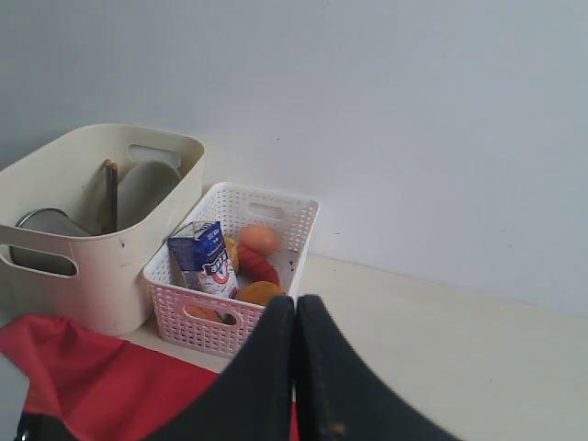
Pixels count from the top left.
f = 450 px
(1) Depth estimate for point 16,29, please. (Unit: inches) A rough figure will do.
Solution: 23
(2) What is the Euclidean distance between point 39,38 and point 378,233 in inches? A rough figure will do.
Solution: 20
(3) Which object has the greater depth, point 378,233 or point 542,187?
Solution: point 378,233
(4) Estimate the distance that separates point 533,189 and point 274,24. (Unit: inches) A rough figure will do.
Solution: 14
